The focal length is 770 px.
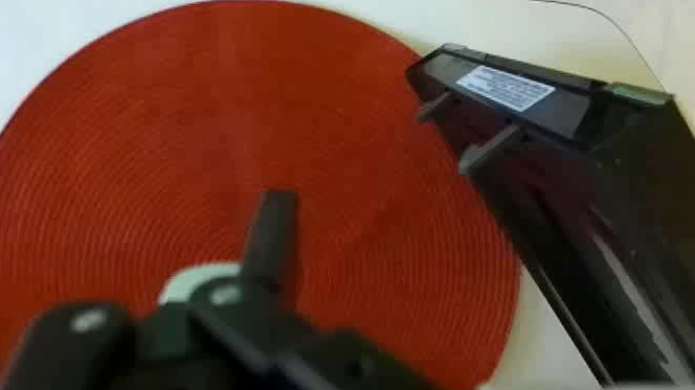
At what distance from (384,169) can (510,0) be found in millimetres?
143

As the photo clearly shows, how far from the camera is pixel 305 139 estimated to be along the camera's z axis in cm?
51.5

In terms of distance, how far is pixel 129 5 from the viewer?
482 mm

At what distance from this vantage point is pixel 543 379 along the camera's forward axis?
1.885ft

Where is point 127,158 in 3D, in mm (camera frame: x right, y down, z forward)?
(-145, -25, 507)

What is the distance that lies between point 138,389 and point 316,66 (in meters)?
0.408

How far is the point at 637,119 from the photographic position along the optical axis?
0.237 m

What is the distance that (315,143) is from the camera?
0.516 metres

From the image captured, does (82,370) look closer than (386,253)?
Yes

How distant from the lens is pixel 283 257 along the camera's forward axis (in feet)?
0.429

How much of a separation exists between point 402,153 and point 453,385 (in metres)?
0.176

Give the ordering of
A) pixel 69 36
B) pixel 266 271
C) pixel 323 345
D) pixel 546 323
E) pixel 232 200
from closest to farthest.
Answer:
pixel 323 345 → pixel 266 271 → pixel 69 36 → pixel 232 200 → pixel 546 323

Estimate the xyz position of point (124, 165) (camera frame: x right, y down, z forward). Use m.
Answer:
(-0.147, -0.020, 0.508)

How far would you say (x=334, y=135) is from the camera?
516mm

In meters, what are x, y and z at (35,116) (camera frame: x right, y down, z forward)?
(-0.200, -0.051, 0.494)

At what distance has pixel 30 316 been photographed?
1.718 feet

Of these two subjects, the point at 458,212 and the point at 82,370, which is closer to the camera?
the point at 82,370

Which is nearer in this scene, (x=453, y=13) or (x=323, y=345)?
(x=323, y=345)

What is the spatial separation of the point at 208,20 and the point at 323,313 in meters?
0.216

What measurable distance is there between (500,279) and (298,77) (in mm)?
204

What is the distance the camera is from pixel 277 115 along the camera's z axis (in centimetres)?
50.9

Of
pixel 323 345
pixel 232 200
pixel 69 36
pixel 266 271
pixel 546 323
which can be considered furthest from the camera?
pixel 546 323

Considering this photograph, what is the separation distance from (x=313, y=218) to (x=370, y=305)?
0.076 metres
